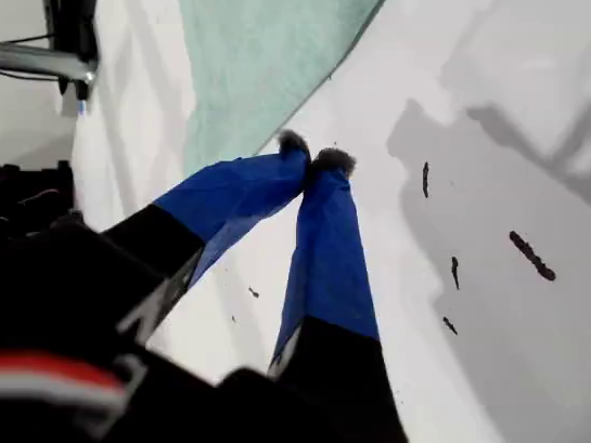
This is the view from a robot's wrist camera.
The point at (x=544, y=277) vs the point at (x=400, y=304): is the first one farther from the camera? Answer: no
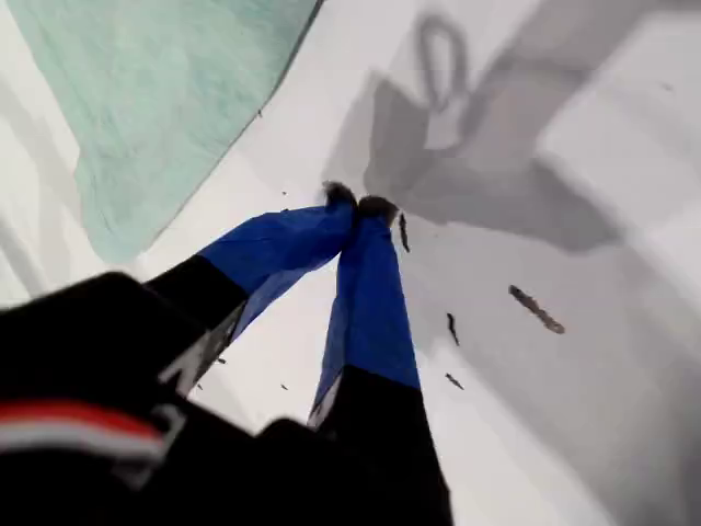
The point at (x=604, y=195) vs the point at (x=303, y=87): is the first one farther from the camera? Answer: no
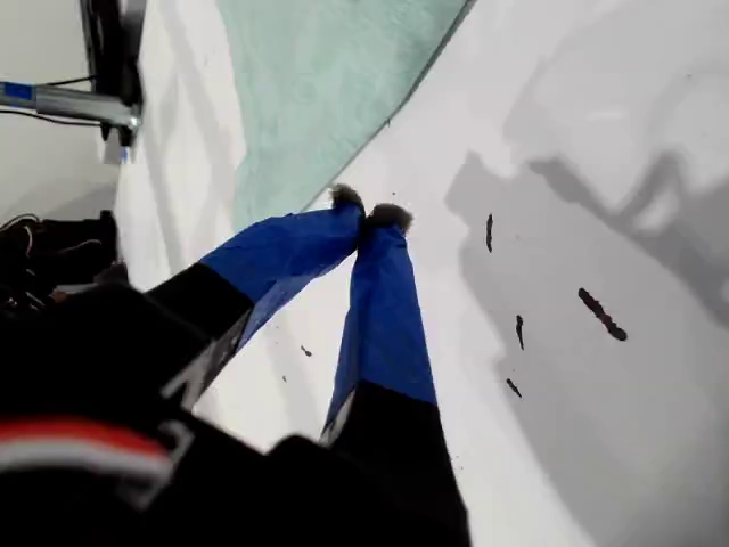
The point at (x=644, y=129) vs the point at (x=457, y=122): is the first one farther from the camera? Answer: no
